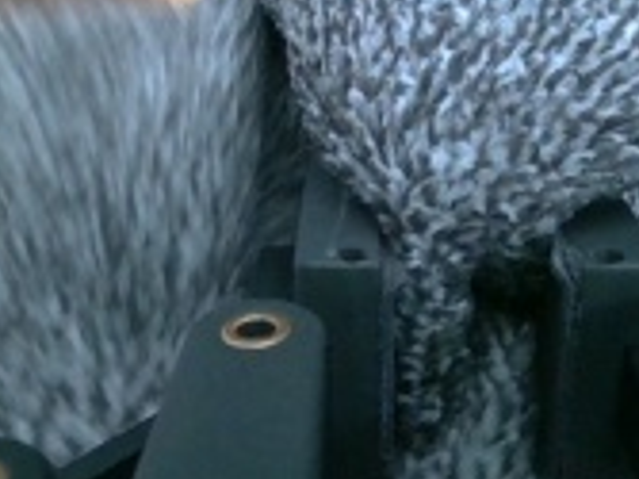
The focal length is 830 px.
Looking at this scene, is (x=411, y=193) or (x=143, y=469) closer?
(x=143, y=469)

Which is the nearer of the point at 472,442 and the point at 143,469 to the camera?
the point at 143,469

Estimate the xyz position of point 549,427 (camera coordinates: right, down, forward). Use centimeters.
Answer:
(2.5, 2.0, 8.9)

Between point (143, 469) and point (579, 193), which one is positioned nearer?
point (143, 469)

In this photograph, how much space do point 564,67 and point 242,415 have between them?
0.167 ft

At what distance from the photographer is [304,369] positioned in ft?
0.237

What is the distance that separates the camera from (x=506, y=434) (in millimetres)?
94

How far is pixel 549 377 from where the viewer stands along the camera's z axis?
0.291ft

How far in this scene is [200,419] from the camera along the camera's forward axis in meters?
0.067

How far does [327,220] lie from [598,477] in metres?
0.040

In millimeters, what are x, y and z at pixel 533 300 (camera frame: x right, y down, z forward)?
(25, 7, 94)

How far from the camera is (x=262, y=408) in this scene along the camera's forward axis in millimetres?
67

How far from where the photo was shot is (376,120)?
0.090m

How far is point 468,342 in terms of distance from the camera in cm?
9.4

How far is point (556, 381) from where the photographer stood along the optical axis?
0.284 ft

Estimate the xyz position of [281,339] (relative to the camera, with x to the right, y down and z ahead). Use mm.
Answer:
(-3, 9, 77)

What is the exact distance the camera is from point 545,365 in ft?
0.294

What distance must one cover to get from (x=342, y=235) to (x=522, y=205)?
0.065 feet

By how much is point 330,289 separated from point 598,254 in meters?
0.028

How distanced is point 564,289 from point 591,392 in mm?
11
